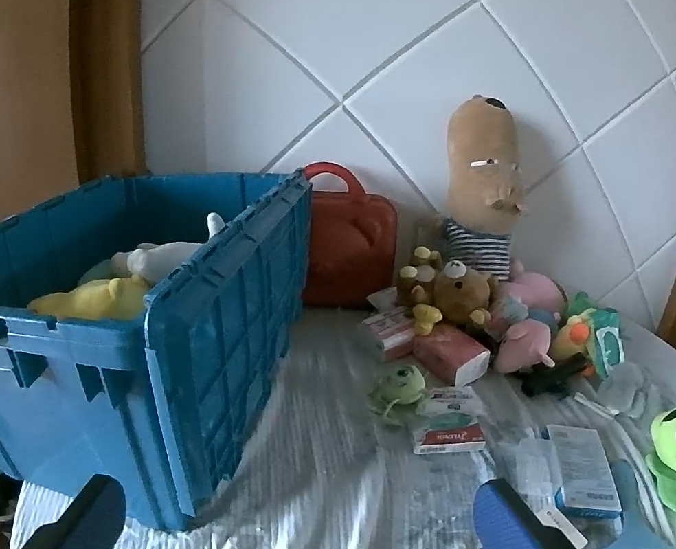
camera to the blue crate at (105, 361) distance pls 25.3 cm.
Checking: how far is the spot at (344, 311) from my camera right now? 90.4 cm.
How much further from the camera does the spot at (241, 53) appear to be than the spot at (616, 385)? 19.7 cm.
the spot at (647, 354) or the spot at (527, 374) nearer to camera The spot at (527, 374).
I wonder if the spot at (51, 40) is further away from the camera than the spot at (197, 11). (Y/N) N.
